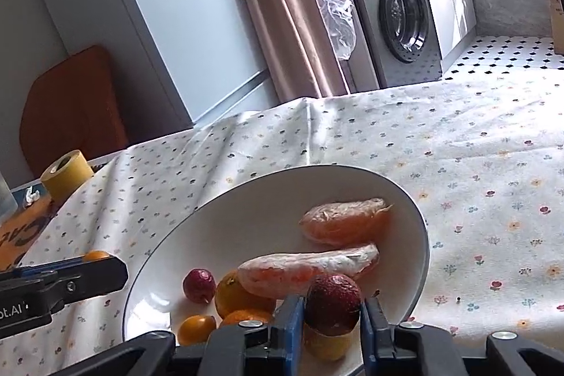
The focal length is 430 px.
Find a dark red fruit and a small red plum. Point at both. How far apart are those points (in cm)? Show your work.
Dark red fruit: pixel (333, 304), depth ≈ 12.8 cm
Small red plum: pixel (199, 285), depth ≈ 28.5 cm
Offset across the image ≈ 9.7 cm
Depth offset = 28.5 - 12.8 = 15.7 cm
Total distance = sqrt(offset across the image^2 + depth offset^2) = sqrt(9.7^2 + 15.7^2) = 18.5 cm
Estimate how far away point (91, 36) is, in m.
1.033
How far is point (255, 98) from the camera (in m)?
1.221
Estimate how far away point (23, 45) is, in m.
1.052
